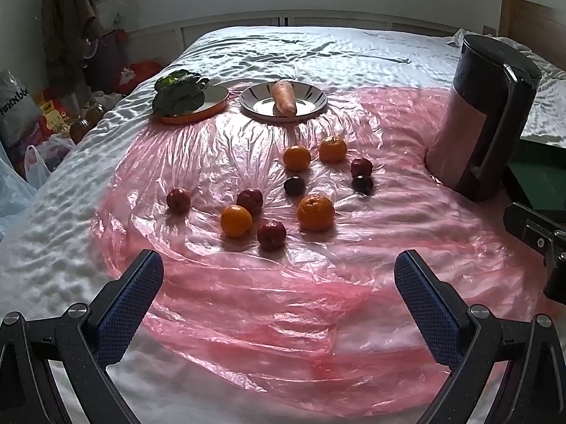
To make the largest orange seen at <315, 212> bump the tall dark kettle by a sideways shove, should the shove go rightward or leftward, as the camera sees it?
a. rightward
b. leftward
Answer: a
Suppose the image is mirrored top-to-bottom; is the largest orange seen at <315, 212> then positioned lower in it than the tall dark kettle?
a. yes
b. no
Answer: b
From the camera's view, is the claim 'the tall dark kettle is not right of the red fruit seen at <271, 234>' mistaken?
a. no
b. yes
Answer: b
